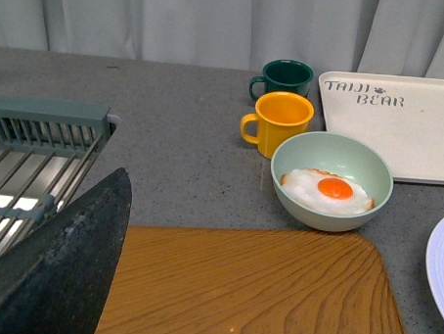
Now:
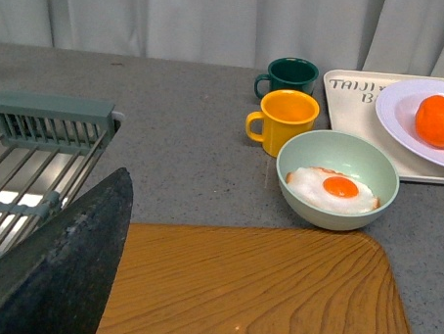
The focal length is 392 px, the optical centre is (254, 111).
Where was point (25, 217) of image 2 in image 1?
[21, 221]
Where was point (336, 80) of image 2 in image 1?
[331, 82]
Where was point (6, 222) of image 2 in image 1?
[1, 226]
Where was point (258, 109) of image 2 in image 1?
[253, 111]
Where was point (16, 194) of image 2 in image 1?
[11, 198]
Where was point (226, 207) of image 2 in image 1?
[221, 209]
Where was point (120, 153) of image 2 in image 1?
[116, 156]
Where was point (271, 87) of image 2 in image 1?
[266, 89]
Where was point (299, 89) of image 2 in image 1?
[294, 91]
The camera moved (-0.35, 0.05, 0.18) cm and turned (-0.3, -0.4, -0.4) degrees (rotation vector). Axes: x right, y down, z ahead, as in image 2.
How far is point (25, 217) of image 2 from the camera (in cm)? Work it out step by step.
Same point in image 1: (21, 221)
Lens distortion: small
With the camera's turn undone = (21, 221) rotated by (0.3, 0.4, 0.4) degrees = (24, 217)
Shift in x = 24 - 25 = -1 px, too small to triangulate
Depth: about 47.8 cm
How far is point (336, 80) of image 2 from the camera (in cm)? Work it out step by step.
Same point in image 1: (331, 82)
Lens distortion: small
With the camera's turn undone = (331, 82) rotated by (0.3, 0.4, 0.4) degrees = (334, 80)
Shift in x = 334 - 336 = -2 px, too small to triangulate
Depth: about 69.8 cm
